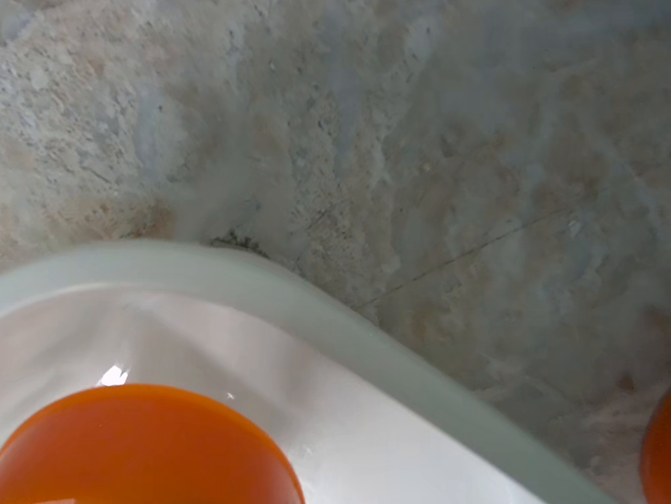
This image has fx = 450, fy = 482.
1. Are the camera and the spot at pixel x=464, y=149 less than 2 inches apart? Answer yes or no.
no
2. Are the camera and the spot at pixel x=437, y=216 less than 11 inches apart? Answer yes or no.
yes
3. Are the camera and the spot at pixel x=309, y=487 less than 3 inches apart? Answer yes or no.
no
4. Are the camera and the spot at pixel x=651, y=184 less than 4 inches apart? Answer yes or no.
no
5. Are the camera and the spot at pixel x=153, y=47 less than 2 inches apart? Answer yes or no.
no
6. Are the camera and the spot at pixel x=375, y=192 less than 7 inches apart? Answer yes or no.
yes
